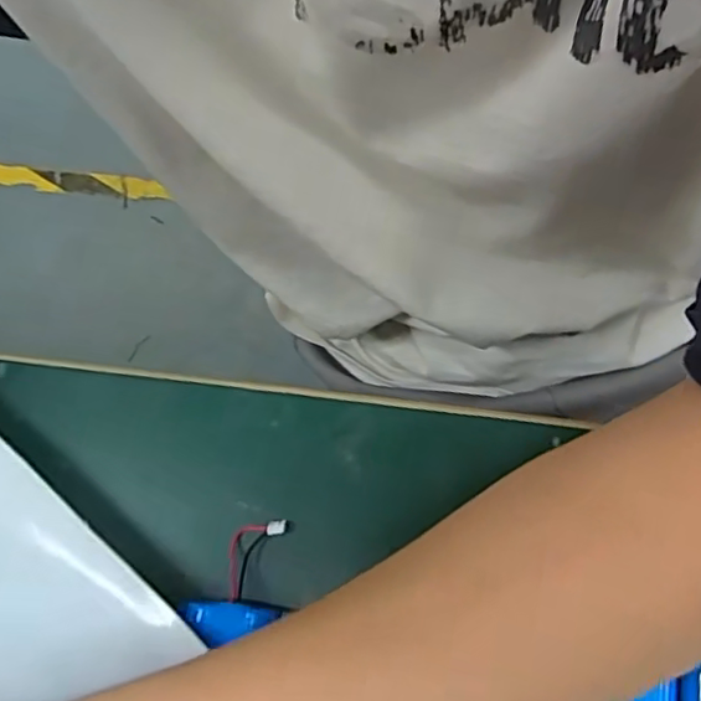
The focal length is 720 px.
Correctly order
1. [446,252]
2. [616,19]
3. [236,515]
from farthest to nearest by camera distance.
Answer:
[446,252]
[236,515]
[616,19]

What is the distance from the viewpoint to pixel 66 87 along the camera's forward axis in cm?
120.2

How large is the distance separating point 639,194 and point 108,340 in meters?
0.932

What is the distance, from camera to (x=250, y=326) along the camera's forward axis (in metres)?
1.071

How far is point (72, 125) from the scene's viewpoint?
3.904ft

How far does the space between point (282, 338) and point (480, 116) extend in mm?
793

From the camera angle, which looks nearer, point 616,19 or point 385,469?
point 616,19

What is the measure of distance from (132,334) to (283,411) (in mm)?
839

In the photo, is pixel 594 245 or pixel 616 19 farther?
pixel 594 245

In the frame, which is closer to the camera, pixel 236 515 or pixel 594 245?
pixel 236 515

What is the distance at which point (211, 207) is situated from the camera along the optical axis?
36.4cm

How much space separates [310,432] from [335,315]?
123mm

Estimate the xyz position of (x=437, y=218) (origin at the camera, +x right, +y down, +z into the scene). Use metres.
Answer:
(0.045, -0.066, 0.354)

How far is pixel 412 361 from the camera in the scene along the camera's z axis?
1.555ft

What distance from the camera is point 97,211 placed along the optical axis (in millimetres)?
1169

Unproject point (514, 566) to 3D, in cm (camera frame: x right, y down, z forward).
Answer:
(4.6, 5.9, 19.6)

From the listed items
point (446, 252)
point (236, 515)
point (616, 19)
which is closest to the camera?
point (616, 19)

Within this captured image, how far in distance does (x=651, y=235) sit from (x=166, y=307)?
0.870 m

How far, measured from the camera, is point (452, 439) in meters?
0.309

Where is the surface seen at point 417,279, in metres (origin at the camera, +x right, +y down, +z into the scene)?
(0.036, -0.037, 0.363)

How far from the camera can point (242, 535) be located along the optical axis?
30.4 cm

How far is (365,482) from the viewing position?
0.307 meters

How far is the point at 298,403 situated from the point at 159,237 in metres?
0.875
